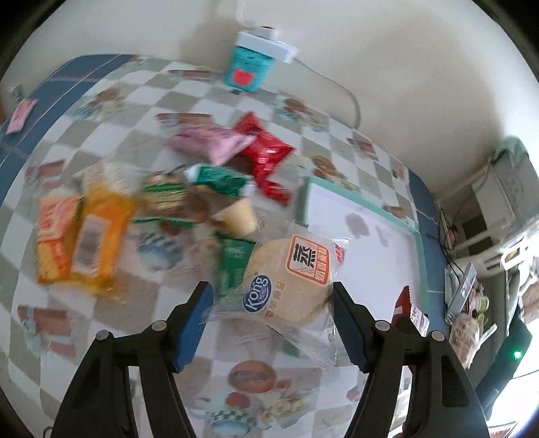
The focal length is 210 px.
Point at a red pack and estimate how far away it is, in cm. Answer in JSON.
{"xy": [266, 151], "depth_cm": 24.1}
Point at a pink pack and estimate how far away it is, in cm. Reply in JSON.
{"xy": [216, 145], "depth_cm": 20.2}
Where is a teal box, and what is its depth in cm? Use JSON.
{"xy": [249, 66], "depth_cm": 30.1}
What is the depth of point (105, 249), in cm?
13.6
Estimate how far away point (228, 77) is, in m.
0.332
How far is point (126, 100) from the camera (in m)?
0.242
